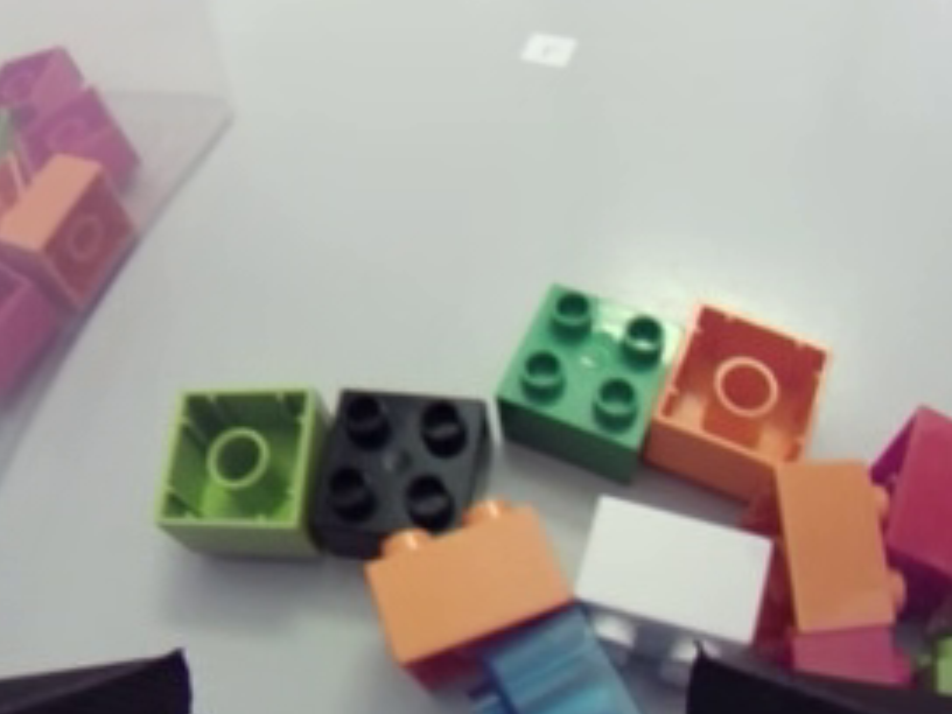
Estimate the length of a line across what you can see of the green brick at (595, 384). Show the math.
True size ~ 3.1 cm
Edges: (511, 357), (653, 404)
Apparent size = sqrt((653 - 511)**2 + (404 - 357)**2) = 150 px
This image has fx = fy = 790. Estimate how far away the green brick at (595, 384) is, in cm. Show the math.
Distance = focal length * true size / apparent size = 790 * 3.1 / 150 = 16.3 cm
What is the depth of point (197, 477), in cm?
16.9
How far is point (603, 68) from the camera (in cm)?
22.5
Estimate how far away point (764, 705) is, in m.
0.083
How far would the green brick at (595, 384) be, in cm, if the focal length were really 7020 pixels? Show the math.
Distance = focal length * true size / apparent size = 7020 * 3.1 / 150 = 145.1 cm
